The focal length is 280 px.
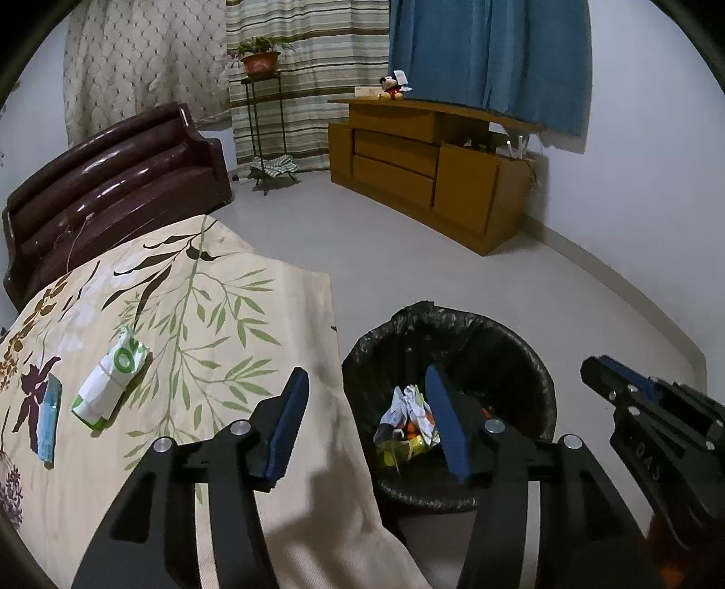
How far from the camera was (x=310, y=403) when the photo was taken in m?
0.157

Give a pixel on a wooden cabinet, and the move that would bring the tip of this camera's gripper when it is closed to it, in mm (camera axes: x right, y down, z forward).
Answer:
[431,167], offset (326, -727, 1129)

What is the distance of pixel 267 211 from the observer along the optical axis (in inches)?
67.34

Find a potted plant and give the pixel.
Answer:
(260,56)

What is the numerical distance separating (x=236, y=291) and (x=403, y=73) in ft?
5.858

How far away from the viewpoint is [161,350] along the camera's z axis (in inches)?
6.94

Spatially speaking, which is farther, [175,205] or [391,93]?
[175,205]

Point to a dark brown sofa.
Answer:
(118, 181)

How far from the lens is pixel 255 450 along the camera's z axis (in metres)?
0.069

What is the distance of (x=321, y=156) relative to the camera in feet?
7.069

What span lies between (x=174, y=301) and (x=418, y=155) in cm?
138.3

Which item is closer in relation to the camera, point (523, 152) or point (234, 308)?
point (234, 308)

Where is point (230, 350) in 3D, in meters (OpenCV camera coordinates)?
(-0.094, 0.032, 0.176)

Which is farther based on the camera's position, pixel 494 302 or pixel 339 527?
pixel 494 302

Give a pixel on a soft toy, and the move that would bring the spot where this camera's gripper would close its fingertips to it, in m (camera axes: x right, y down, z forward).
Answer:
(390,89), offset (0.147, -1.341, 1.181)

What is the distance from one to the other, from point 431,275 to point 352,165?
3.463ft

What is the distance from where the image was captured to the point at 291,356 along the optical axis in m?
0.179

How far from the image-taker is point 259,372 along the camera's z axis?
0.540 ft

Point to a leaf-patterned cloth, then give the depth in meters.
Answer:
(204, 295), 0.220 meters

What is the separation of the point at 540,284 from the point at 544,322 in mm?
264

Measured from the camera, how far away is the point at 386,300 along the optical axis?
42.82 inches

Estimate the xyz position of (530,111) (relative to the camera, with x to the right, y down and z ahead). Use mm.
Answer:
(904, -1064, 1056)
